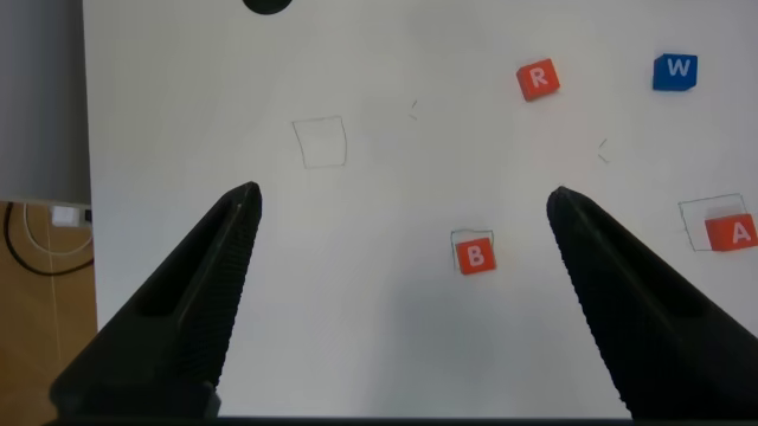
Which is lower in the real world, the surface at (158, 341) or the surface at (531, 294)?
The surface at (531, 294)
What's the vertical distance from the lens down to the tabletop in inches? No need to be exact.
15 inches
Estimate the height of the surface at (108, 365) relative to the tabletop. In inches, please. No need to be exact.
12 inches
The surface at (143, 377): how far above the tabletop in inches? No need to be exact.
12 inches
